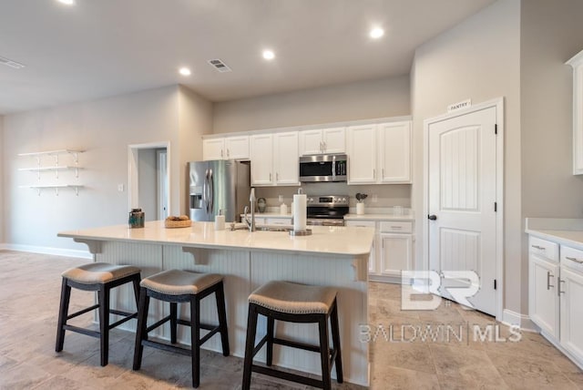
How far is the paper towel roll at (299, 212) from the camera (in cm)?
197.0
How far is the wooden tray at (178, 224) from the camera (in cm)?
247.3
